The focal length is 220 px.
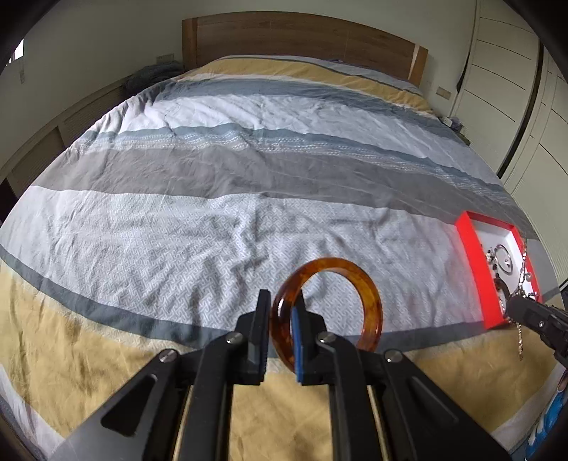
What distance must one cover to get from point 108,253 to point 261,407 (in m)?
0.248

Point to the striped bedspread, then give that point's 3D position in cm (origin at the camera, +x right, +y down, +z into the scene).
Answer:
(249, 177), at (-4.9, -9.4, 32.3)

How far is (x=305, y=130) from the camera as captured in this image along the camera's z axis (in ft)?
1.527

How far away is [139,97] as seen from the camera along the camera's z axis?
0.619 metres

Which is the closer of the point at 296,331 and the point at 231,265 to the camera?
the point at 296,331

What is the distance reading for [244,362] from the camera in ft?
0.225

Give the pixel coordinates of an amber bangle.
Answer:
(369, 298)

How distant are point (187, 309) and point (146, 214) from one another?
0.518ft

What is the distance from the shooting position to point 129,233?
0.236 m

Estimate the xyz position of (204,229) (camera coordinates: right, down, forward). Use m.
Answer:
(-0.092, -0.011, 0.251)

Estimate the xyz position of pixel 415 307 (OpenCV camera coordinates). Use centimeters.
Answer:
(15.4, 7.9, 20.7)

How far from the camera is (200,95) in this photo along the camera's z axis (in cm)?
66.3

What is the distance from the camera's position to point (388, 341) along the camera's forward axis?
18.2 cm

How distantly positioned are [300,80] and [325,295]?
3.535ft

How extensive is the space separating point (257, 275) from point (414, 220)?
0.250 meters

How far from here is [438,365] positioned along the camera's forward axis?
0.161 m

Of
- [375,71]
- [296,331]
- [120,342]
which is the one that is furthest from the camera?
[375,71]

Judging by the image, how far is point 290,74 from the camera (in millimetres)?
910

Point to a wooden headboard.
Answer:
(302, 39)

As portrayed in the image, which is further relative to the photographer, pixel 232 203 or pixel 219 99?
pixel 219 99
